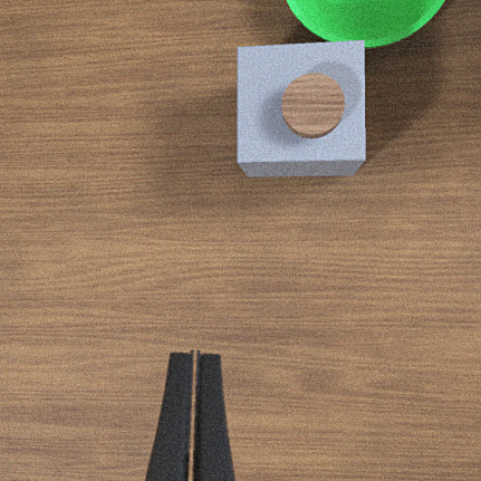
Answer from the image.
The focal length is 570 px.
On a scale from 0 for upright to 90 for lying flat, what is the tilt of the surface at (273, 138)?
90°.
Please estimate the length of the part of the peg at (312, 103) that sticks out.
11mm.
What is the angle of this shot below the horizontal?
84°.
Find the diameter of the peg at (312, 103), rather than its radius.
29mm.
